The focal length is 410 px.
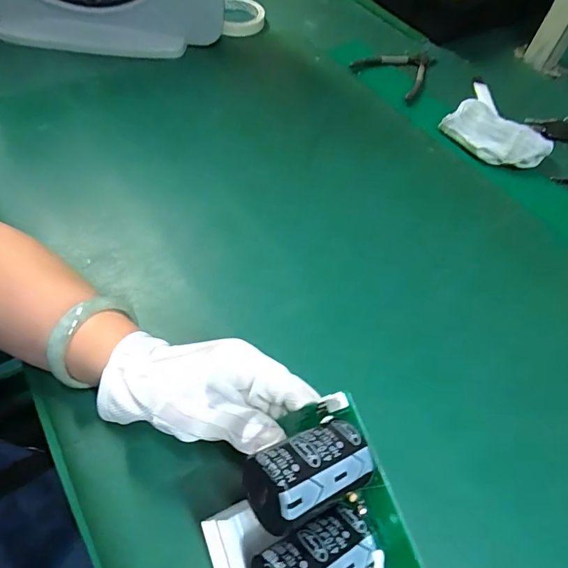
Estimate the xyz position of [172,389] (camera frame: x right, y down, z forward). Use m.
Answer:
(-0.066, 0.062, 0.243)

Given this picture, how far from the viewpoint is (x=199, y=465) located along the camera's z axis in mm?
301

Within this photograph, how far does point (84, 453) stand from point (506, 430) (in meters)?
0.33

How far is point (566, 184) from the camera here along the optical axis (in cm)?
51.5

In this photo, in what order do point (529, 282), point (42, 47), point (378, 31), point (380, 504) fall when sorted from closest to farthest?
point (380, 504) → point (529, 282) → point (42, 47) → point (378, 31)

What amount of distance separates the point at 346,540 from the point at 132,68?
2.029 ft

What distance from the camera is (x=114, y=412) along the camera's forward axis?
263mm

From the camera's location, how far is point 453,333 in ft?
1.35

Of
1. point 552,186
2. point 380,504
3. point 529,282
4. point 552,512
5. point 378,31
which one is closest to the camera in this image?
point 380,504

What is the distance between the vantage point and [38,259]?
31.8 centimetres

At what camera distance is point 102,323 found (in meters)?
0.29

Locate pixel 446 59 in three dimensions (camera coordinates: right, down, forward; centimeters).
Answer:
(26.3, -36.3, 66.7)

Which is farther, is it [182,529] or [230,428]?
[182,529]

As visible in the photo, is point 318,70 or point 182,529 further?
point 318,70

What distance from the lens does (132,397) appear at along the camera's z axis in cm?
25.3

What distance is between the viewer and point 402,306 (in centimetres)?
44.0

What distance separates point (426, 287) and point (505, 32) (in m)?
0.55

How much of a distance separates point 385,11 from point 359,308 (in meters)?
0.57

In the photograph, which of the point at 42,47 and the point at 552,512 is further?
the point at 42,47

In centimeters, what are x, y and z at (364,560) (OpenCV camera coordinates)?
(3.9, 13.4, 19.9)

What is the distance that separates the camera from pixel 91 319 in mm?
290

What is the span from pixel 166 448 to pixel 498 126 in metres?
0.54

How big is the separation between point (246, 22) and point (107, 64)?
225mm
